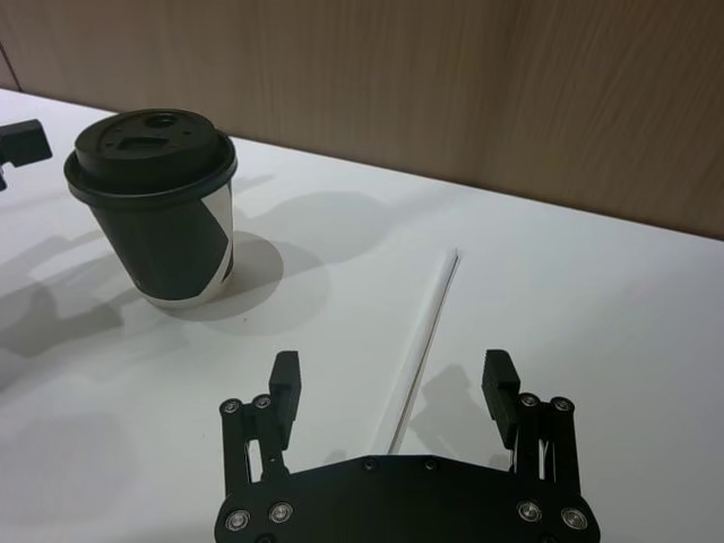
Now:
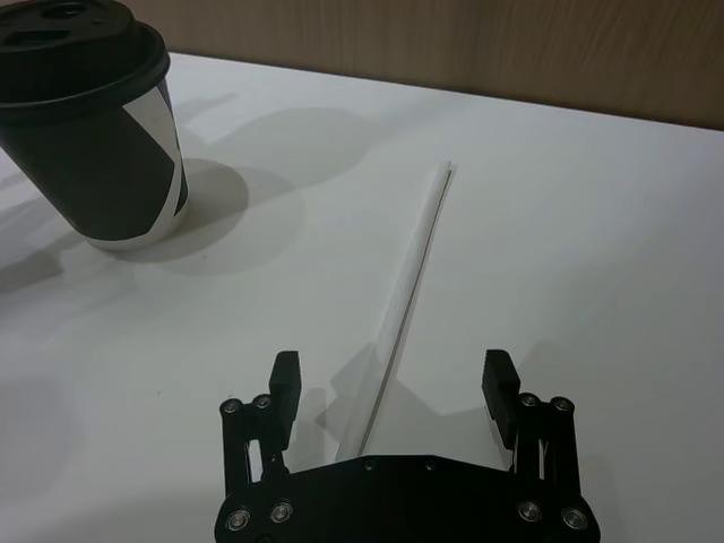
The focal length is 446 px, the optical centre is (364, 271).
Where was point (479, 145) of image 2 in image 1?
[484, 234]
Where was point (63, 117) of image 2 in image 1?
[156, 206]
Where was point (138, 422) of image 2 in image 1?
[184, 460]
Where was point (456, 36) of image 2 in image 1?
[467, 141]
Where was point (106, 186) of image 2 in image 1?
[175, 257]
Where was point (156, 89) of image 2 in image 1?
[226, 185]
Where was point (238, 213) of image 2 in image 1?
[274, 282]
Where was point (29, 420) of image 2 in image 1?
[93, 452]
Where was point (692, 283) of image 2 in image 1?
[666, 369]
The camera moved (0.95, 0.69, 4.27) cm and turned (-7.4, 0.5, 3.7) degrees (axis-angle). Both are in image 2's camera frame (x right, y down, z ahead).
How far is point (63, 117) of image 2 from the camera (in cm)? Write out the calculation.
Match in image 1: (156, 206)
Lens distortion: small
Corrected for the turn = (156, 206) rotated by (7.4, -0.5, -3.7) degrees = (140, 160)
Shift in x = 140 - 63 = 77 px
Pixels from centre = 140 - 364 = -224 px
Depth = (focal length · move right - pixels from centre · move ahead) / shift = (446 · 0.95 - (-224) · 4.27) / 77 = (423.7 - (-956.48)) / 77 = 1380.18 / 77 = 17.9 cm
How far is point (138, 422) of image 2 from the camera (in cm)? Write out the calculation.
Match in image 1: (184, 460)
Lens distortion: small
Corrected for the turn = (184, 460) rotated by (7.4, -0.5, -3.7) degrees = (198, 406)
Shift in x = 198 - 138 = 60 px
Pixels from centre = 198 - 364 = -166 px
Depth = (focal length · move right - pixels from centre · move ahead) / shift = (446 · 0.95 - (-166) · 4.27) / 60 = (423.7 - (-708.82)) / 60 = 1132.52 / 60 = 18.9 cm
